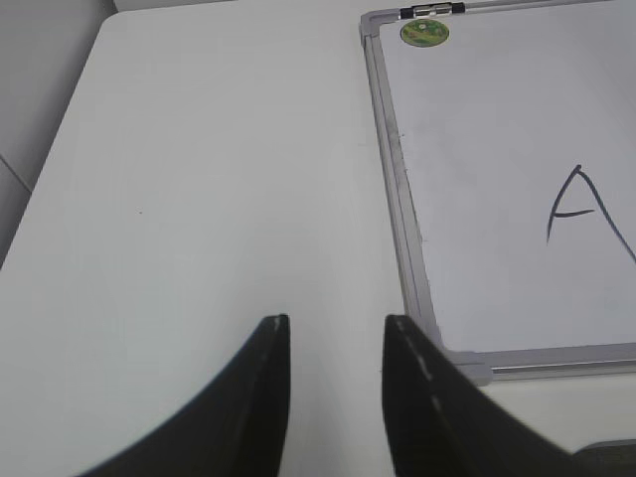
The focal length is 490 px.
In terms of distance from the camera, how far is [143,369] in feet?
1.172

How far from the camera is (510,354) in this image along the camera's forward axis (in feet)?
1.105

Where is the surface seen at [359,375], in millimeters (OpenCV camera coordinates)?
(29, 107, 342)

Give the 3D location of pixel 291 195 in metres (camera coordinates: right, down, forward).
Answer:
(-0.024, -0.025, 0.448)

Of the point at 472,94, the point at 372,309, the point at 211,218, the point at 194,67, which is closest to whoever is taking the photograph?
the point at 372,309

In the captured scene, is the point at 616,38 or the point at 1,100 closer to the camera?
the point at 1,100

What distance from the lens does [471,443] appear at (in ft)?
0.223

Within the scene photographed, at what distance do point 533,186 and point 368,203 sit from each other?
5.55 inches

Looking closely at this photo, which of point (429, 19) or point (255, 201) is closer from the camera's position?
point (255, 201)

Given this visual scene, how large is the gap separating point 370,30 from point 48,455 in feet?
1.701

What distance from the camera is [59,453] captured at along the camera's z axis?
326mm

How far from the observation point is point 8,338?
1.249 ft

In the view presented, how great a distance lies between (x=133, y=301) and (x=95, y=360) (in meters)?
0.051

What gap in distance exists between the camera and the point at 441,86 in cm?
51.2

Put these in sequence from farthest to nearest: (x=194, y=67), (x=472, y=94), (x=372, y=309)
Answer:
(x=194, y=67) → (x=472, y=94) → (x=372, y=309)

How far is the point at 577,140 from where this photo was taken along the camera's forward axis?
1.473 feet

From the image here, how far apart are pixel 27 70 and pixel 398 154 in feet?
1.295

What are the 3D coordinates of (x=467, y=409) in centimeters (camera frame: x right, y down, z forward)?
(2.4, 3.0, 7.7)

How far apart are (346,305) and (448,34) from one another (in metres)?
0.364

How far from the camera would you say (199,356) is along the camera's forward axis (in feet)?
1.180

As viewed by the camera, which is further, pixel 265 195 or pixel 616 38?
pixel 616 38

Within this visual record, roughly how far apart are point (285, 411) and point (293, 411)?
0.759 feet

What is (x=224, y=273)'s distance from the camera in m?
0.402
